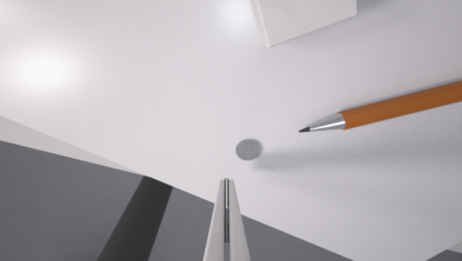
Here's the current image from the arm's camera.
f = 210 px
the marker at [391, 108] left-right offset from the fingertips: Right: 11.2 centimetres
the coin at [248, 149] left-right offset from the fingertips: Right: 1.8 centimetres
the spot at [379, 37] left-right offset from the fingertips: Right: 9.8 centimetres
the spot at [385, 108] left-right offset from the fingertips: Right: 10.9 centimetres
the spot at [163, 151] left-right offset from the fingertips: Left: 5.2 centimetres
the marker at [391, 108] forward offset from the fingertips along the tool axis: 1.2 centimetres
